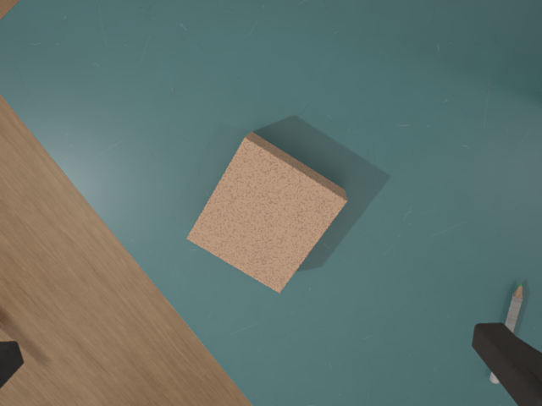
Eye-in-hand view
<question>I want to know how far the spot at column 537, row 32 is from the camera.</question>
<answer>approximately 294 millimetres</answer>
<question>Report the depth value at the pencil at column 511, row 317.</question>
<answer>approximately 371 millimetres</answer>
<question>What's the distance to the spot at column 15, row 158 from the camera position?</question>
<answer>approximately 1135 millimetres</answer>
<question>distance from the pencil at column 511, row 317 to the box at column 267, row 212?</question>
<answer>approximately 285 millimetres</answer>
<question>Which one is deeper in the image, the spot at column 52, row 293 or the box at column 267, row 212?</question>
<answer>the spot at column 52, row 293</answer>
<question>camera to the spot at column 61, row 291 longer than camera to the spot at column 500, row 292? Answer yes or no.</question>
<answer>yes</answer>
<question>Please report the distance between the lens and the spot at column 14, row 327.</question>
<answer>approximately 1368 millimetres</answer>
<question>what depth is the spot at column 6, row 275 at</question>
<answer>approximately 1291 millimetres</answer>
